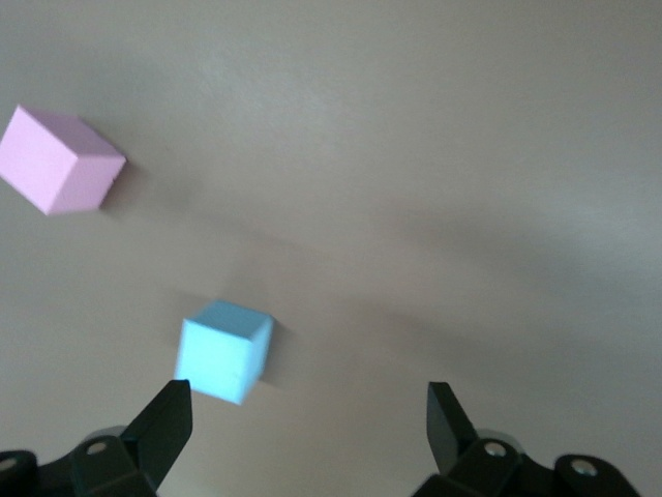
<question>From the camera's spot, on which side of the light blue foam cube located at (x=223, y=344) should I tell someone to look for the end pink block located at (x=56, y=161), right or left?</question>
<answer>left</answer>
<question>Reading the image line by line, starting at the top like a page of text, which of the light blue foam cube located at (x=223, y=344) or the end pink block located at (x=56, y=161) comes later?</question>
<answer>the light blue foam cube</answer>
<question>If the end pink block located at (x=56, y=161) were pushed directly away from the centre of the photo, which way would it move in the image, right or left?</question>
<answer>left</answer>
